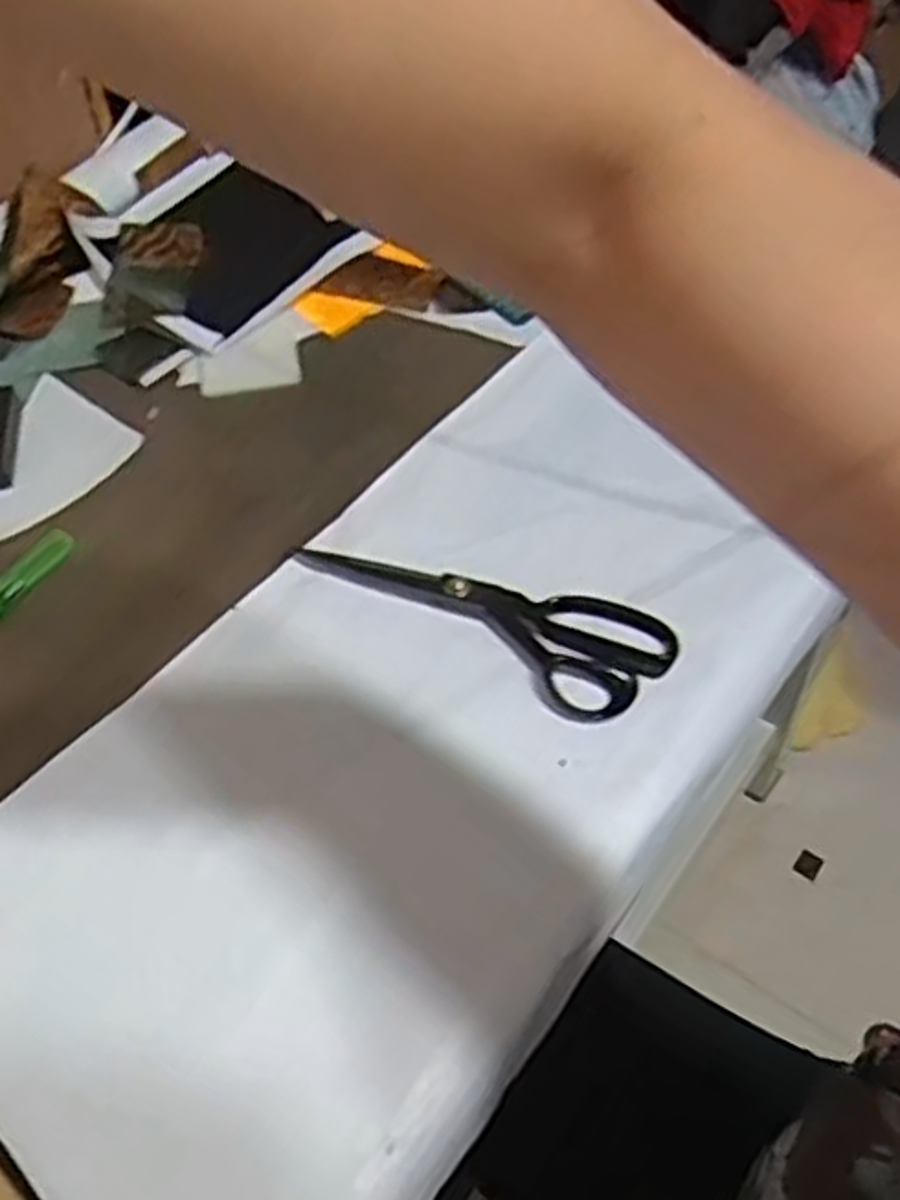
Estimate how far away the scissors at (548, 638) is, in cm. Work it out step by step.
Opposite edges: (297, 562), (679, 638)
Actual span across the view ≈ 23.7 cm
Span in pixels = √((679 - 297)² + (638 - 562)²) = 389 px
Focal length ≈ 1090 px
Distance from the camera = focal length · actual span / span in pixels = 1090 · 23.7 / 389 = 66.4 cm
